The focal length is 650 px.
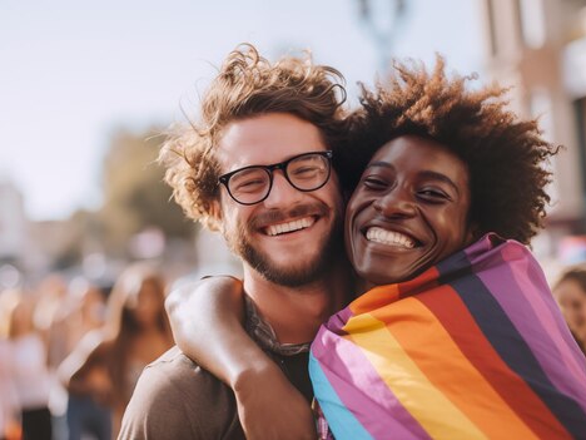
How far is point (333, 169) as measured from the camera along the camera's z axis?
242 cm

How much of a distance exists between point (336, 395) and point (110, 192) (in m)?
44.7

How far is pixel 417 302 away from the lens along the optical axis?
5.95ft

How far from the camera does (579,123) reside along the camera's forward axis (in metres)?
14.9

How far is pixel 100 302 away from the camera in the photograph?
828 centimetres

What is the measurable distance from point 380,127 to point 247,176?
0.52 m

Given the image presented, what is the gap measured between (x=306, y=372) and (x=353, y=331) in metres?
0.34

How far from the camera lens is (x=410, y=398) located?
5.42 feet

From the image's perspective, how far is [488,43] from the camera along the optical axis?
1752 cm

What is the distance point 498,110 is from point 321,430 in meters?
1.28

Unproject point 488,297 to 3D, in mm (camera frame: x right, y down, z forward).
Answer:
(528, 209, 1772)

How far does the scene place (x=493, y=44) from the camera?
57.3 feet

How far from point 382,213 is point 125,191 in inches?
1681

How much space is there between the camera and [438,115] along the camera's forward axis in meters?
2.20

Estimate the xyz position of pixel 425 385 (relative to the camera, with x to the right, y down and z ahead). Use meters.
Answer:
(0.33, 0.42, 1.66)

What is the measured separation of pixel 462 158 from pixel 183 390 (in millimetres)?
1196

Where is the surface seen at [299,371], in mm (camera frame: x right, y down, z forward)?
(22, 505, 2156)

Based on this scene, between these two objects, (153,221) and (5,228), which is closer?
(153,221)

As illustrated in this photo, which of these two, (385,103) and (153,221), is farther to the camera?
(153,221)

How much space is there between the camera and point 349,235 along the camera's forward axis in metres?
2.22

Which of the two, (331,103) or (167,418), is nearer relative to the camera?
(167,418)

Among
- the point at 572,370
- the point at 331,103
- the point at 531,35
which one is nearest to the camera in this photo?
the point at 572,370

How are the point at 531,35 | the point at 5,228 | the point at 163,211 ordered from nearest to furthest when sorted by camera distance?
the point at 531,35
the point at 163,211
the point at 5,228
